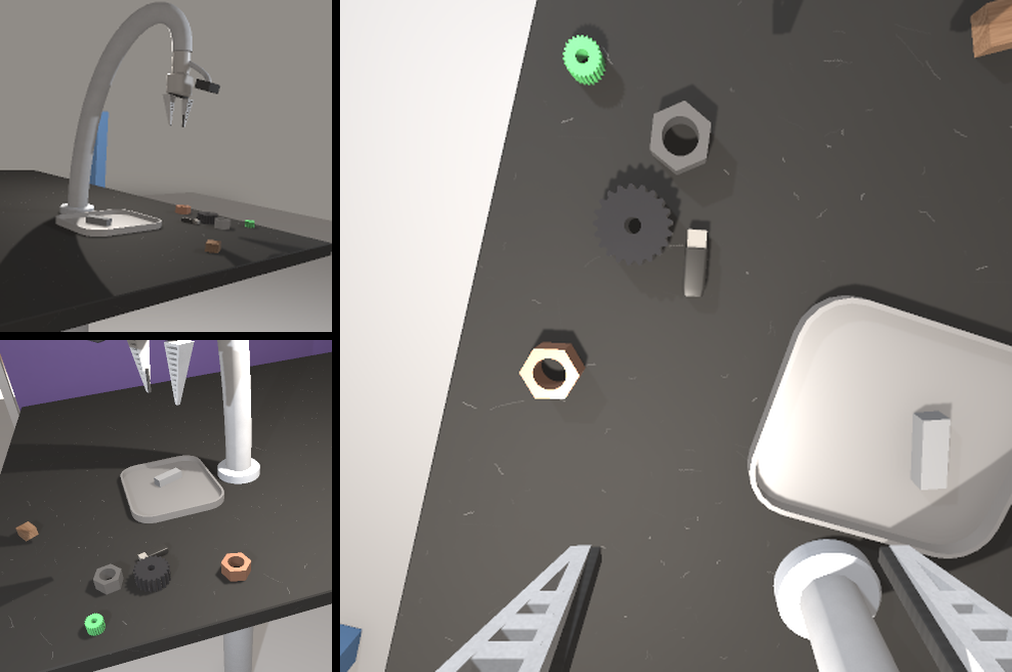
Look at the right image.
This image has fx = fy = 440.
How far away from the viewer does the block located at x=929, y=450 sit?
339 millimetres
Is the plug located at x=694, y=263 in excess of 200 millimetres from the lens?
yes
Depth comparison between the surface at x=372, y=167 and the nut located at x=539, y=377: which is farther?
the surface at x=372, y=167
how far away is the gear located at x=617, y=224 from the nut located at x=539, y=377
132 millimetres
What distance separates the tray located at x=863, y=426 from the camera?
354 millimetres
